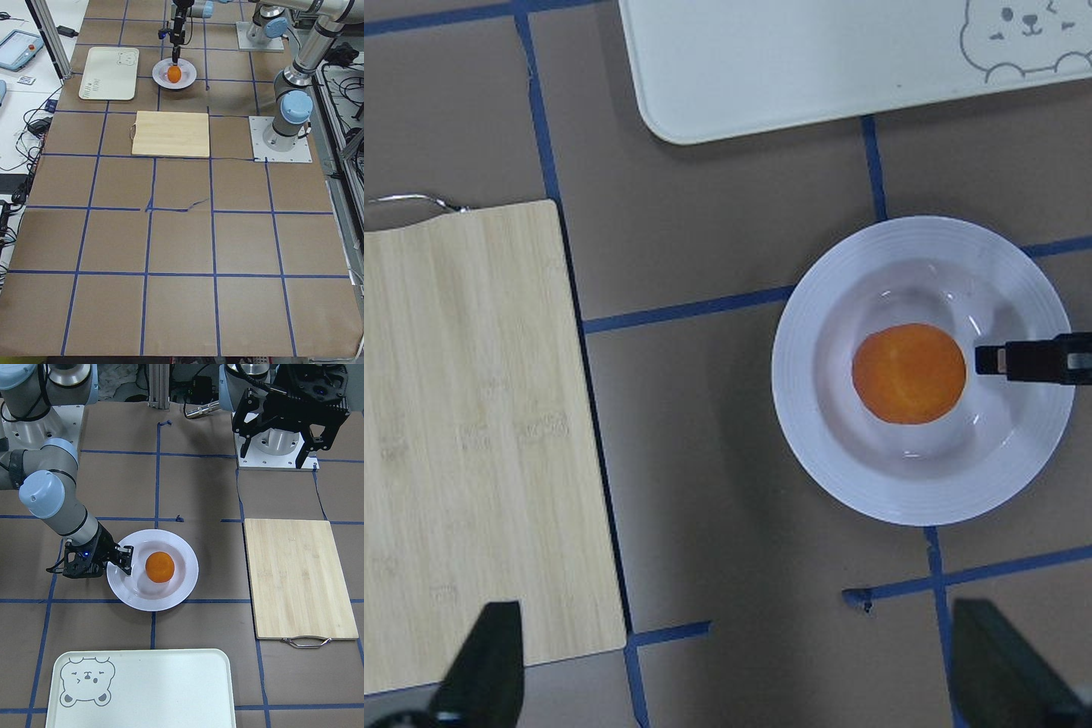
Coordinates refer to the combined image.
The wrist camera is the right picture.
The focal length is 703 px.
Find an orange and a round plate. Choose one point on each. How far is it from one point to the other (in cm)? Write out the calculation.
Orange: at (909, 374), depth ≈ 46.4 cm
Round plate: at (824, 438), depth ≈ 50.8 cm
Gap in the image plane ≈ 6.7 cm
Depth gap = 50.8 − 46.4 = 4.4 cm
Distance = √(gap in the image plane² + depth gap²) = √(6.7² + 4.4²) = 8.0 cm
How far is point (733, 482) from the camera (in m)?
0.532
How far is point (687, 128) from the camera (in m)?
0.520
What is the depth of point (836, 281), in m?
0.504
